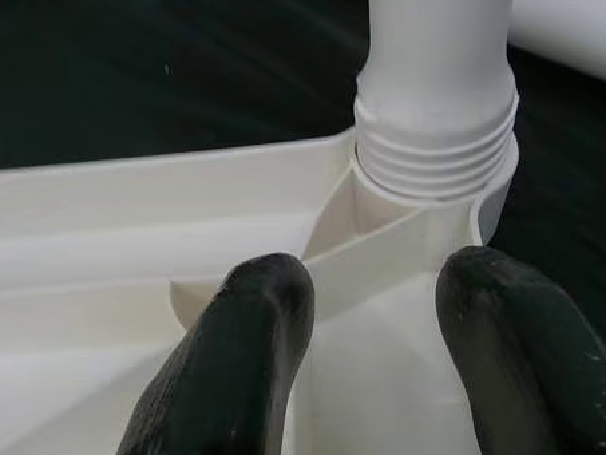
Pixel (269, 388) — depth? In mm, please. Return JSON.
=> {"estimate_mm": 65}
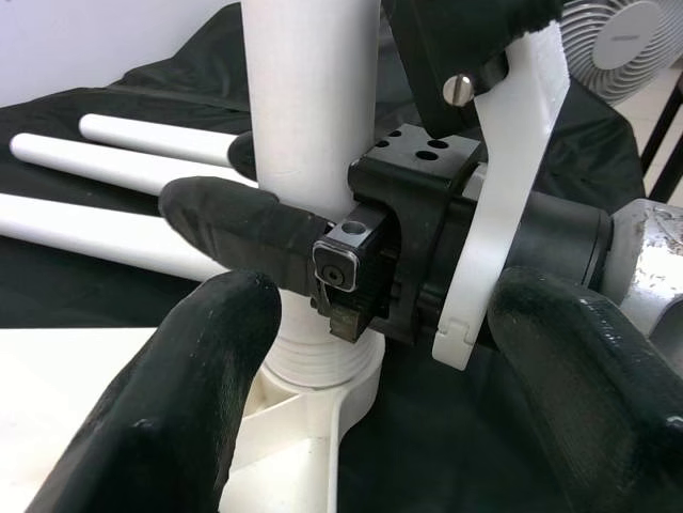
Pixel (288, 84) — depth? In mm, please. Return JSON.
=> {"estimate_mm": 128}
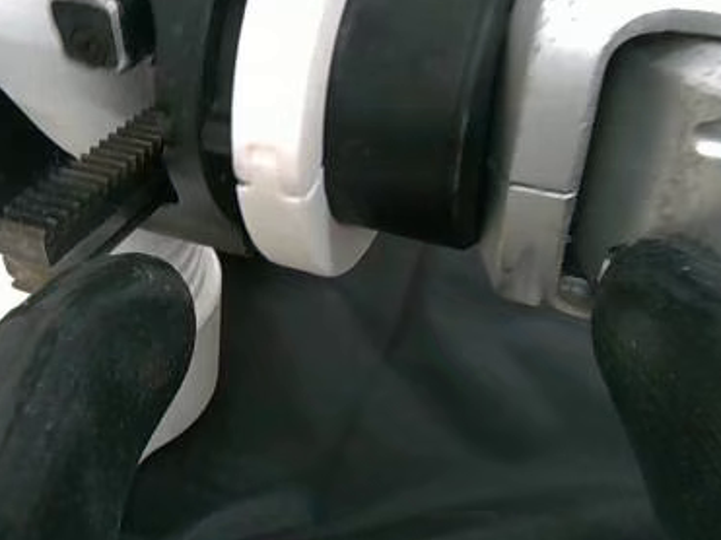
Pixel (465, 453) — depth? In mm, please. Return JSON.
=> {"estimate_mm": 208}
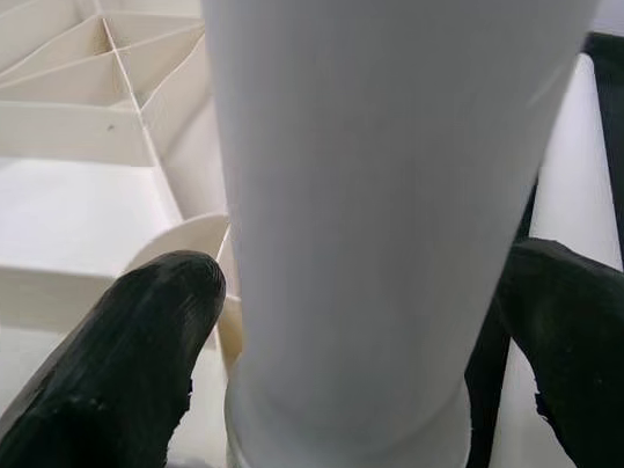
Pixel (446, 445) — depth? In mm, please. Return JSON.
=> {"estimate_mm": 75}
